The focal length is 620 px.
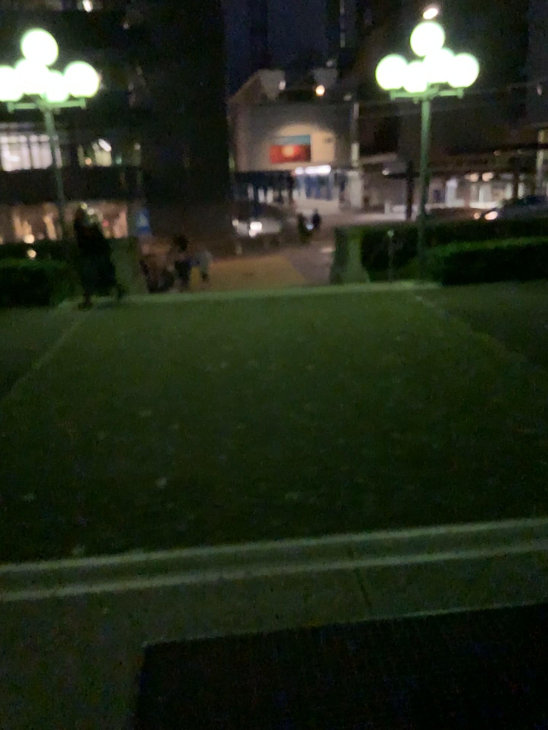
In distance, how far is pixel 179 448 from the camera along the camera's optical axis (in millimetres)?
4648

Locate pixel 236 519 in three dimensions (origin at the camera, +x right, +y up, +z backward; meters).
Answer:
(-0.21, -0.95, -3.63)

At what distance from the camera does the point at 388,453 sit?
4.41 metres

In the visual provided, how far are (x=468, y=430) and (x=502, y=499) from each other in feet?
3.61

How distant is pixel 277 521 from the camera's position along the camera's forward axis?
3572mm

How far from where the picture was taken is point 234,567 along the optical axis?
250cm

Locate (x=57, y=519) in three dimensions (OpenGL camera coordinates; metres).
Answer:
(-1.28, -0.96, -3.67)

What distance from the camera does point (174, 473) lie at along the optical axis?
14.0ft

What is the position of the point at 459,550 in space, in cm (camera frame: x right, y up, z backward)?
(78, -80, -257)

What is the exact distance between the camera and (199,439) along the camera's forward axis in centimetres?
478

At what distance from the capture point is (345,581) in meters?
2.38

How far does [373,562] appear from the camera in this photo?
8.25 ft

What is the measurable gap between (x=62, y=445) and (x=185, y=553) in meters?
2.40

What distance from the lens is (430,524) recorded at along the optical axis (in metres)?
3.41
